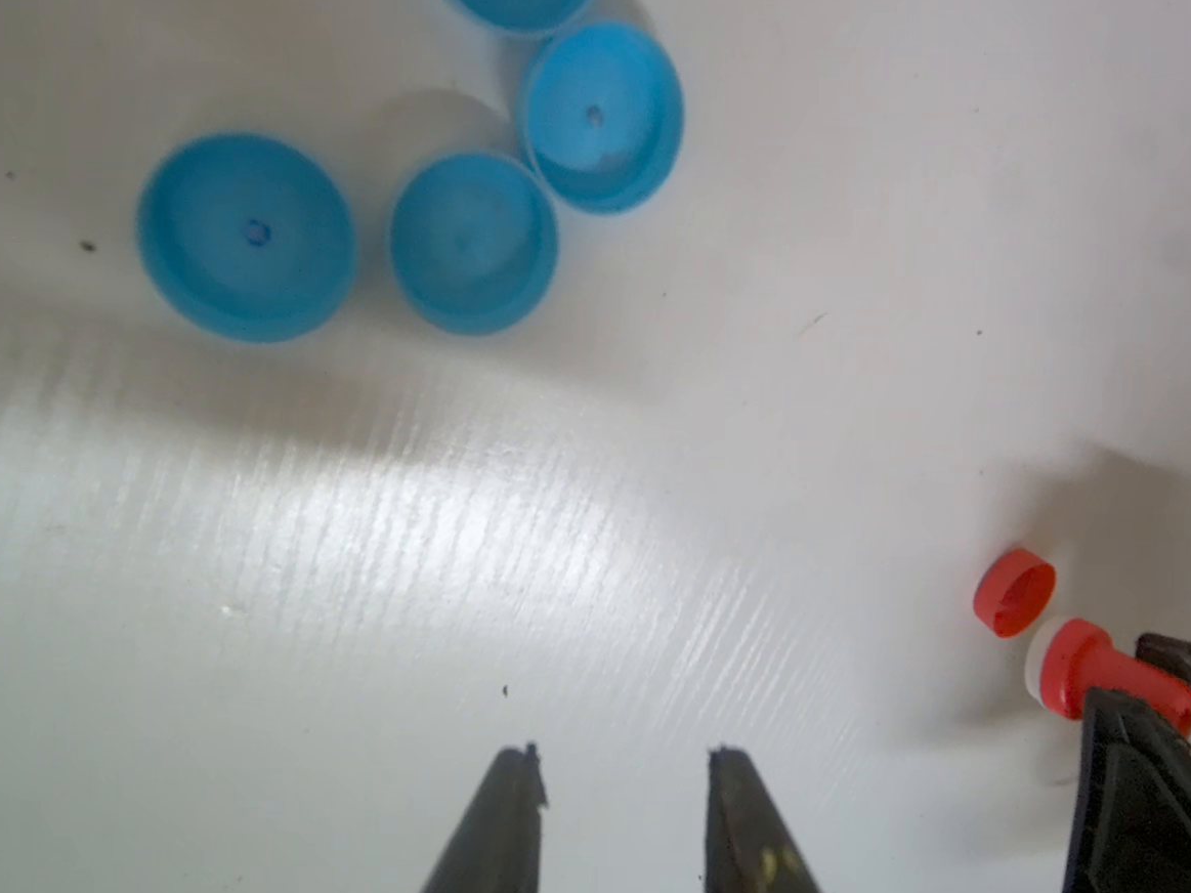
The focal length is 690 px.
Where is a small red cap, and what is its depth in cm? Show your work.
Pixel: (1019, 585)
Edge pixels: (985, 624), (1043, 560)
Size in pixels = √((1043 − 985)² + (624 − 560)²) = 86 px
Actual size ≈ 2.6 cm
Depth = focal length × actual size / size in pixels = 690 × 2.6 / 86 = 20.9 cm
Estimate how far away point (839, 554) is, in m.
0.176
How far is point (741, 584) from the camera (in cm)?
16.6
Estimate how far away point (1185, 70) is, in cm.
16.1
